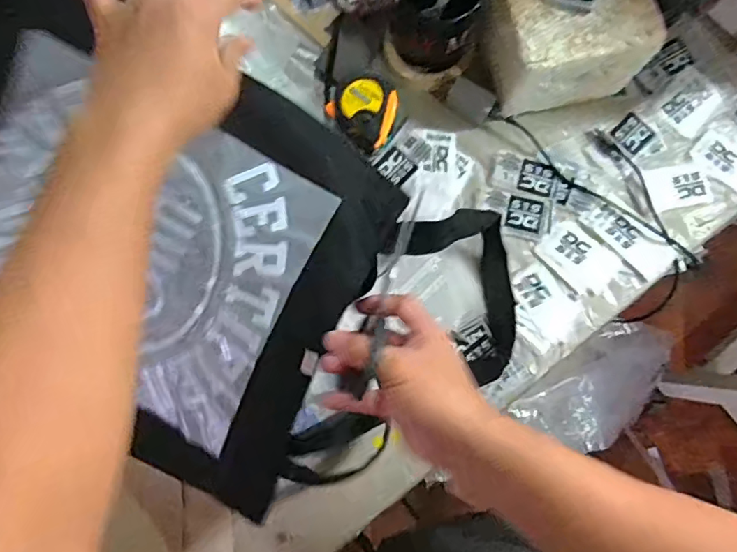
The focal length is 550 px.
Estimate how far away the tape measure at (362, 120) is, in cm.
57.6
